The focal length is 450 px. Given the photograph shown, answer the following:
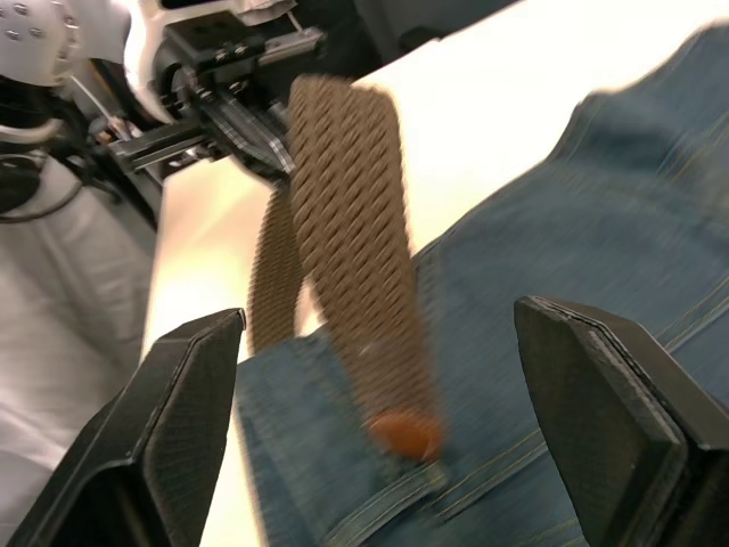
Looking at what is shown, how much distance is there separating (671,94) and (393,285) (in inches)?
12.94

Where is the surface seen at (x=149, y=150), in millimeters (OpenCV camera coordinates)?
(-97, -53, 201)

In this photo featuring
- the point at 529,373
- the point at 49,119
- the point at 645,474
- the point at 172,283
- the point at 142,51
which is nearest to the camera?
the point at 645,474

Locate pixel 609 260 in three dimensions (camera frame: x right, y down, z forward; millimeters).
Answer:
(143, -5, 260)

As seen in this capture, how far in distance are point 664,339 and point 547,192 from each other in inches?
5.27

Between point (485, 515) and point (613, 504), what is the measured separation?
139mm

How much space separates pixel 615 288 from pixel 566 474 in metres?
0.198

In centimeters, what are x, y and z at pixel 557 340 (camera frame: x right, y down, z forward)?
(3.5, 1.3, 8.0)

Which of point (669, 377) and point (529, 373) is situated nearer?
point (669, 377)

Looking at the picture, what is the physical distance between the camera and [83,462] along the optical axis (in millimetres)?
57

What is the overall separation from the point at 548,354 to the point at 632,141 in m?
0.290

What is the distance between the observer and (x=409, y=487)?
0.640 ft

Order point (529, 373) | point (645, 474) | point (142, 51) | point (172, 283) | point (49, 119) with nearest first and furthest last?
1. point (645, 474)
2. point (529, 373)
3. point (142, 51)
4. point (49, 119)
5. point (172, 283)

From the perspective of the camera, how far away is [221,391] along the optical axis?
8.4cm

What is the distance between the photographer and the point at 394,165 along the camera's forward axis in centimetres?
12.6

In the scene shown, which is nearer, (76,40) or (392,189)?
(392,189)

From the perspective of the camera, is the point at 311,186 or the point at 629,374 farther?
the point at 311,186

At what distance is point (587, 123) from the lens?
0.333m

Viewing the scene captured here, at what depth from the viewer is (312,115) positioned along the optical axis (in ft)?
0.411

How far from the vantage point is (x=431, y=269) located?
29.8 centimetres

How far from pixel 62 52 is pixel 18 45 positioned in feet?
0.062

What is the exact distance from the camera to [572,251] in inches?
10.71

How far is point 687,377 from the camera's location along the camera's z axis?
0.201 feet
